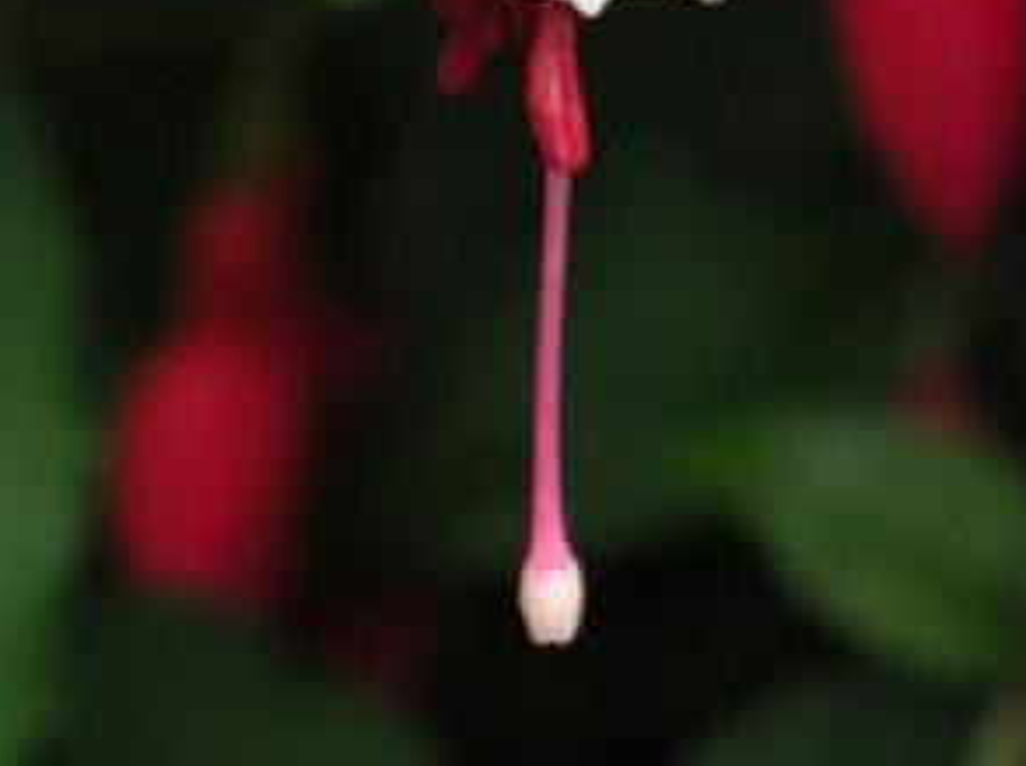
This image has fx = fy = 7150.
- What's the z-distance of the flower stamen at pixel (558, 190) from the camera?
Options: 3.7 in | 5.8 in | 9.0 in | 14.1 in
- 14.1 in
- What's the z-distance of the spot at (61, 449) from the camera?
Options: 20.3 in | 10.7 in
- 20.3 in
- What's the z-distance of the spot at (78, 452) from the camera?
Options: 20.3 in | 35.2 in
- 20.3 in
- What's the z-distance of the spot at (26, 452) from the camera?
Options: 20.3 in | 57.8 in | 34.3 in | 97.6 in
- 20.3 in
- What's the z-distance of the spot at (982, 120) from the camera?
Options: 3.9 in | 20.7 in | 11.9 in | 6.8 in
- 20.7 in
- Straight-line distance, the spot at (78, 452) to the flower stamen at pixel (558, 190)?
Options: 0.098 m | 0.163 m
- 0.163 m
